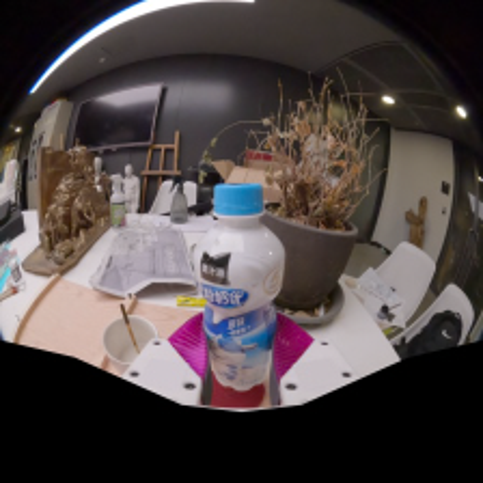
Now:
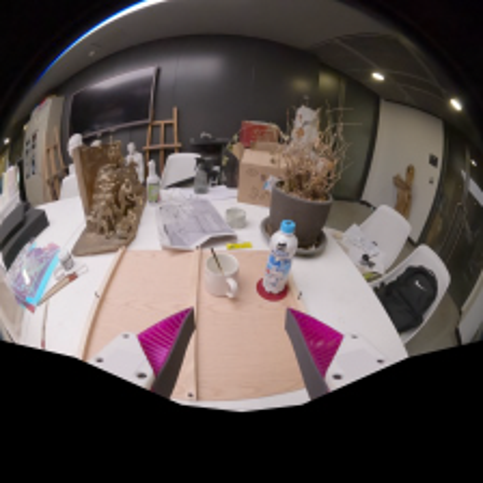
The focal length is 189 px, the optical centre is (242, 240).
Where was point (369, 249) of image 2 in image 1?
[387, 296]
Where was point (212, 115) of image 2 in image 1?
[215, 143]
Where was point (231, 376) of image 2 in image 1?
out of view
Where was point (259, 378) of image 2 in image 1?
out of view
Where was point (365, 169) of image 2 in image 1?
[376, 207]
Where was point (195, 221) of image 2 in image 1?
[150, 255]
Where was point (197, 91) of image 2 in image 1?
[201, 116]
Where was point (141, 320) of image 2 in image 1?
hidden
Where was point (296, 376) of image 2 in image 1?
out of view
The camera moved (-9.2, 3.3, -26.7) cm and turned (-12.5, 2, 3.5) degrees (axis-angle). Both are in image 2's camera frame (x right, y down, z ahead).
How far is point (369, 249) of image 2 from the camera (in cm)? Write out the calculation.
In image 1: (387, 296)
Lens distortion: too large to triangulate
Depth by eye ≈ 122.2 cm
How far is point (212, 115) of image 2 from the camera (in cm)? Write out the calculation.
In image 1: (215, 143)
Lens distortion: too large to triangulate
Depth by eye ≈ 205.5 cm
